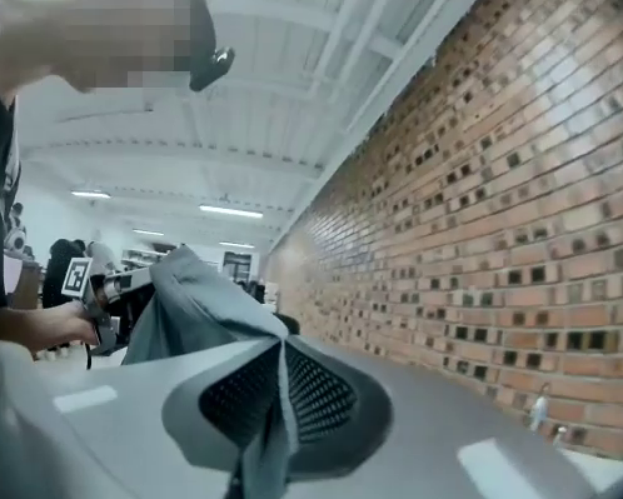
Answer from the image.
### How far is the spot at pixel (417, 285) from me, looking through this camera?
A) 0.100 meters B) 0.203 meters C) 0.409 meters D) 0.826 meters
D

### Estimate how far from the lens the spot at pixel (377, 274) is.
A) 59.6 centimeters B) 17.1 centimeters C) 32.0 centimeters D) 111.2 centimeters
D

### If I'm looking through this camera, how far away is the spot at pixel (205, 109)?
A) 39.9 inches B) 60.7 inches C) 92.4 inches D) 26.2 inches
B

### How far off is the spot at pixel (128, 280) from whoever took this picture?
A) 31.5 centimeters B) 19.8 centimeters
B

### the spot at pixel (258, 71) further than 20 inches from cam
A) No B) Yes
B

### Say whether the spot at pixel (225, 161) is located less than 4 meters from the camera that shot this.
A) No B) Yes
B

